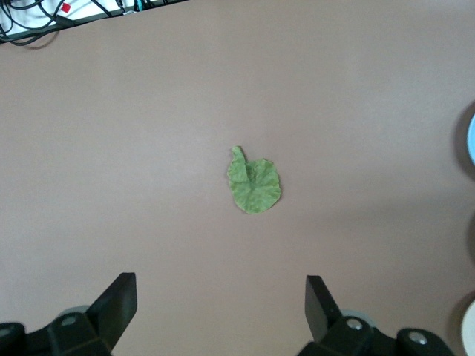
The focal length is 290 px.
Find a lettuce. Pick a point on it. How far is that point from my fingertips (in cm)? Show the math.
Where the fingertips would meet: pixel (221, 289), depth ≈ 16.4 cm
Lettuce: pixel (254, 184), depth ≈ 61.3 cm
Forward = object depth - fingertip depth = 61.3 - 16.4 = 44.9 cm
Right of the fingertips ≈ 4.1 cm
Down from the fingertips ≈ -5.6 cm
Distance = √(forward² + right² + down²) = √(44.9² + 4.1² + (-5.6)²) = 45.4 cm
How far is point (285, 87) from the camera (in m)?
0.598
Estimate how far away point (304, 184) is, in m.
0.605
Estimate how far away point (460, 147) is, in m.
0.571
